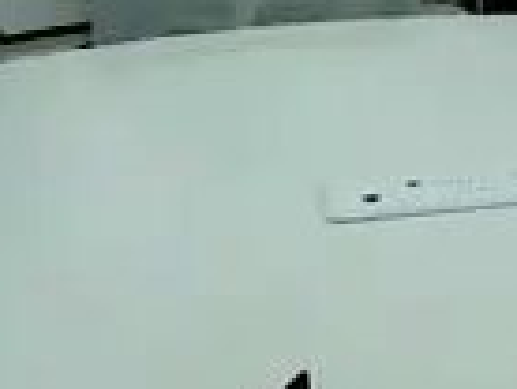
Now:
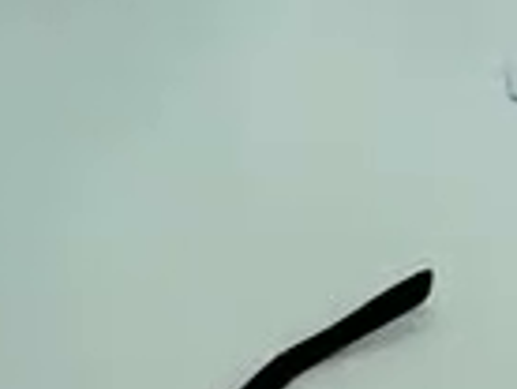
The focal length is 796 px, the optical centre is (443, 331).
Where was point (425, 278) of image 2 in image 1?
[303, 377]
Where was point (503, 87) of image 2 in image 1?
[318, 213]
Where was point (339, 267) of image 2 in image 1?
[238, 387]
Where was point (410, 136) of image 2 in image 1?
[259, 271]
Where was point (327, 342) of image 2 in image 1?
out of view
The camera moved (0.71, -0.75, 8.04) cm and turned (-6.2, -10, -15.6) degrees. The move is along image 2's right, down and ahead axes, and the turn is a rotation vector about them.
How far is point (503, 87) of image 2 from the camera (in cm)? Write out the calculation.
Same point in image 1: (318, 213)
Lens distortion: too large to triangulate
Depth by eye ≈ 39.4 cm
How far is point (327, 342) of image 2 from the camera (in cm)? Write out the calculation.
Same point in image 1: out of view, so can't triangulate
Depth by eye ≈ 22.2 cm
